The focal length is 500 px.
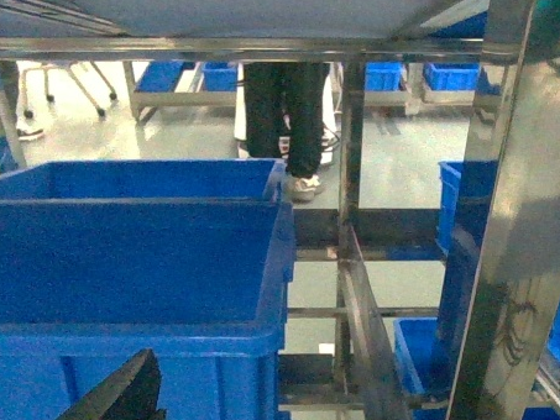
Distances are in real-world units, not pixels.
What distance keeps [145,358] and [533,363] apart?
18.9 cm

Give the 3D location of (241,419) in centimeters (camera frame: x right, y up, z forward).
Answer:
(-2.7, -14.9, 35.0)

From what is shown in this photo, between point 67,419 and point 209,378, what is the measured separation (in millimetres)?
265

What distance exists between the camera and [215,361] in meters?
0.324

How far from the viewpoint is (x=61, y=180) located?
1.014 meters

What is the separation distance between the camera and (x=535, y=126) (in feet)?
0.544

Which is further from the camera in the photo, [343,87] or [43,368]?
[343,87]

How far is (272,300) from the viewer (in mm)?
360

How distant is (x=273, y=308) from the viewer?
13.67 inches

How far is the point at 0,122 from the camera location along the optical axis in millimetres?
939

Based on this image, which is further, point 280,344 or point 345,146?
point 345,146

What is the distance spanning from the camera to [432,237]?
1031 millimetres

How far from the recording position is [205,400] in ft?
1.114

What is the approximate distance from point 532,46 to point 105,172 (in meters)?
0.947

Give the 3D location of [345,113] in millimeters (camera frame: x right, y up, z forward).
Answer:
(119, 174, 908)

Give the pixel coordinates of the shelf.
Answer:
(523, 243)

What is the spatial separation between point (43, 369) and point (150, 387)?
0.275 meters

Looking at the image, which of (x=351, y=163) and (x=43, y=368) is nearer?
(x=43, y=368)

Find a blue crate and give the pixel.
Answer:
(104, 293)
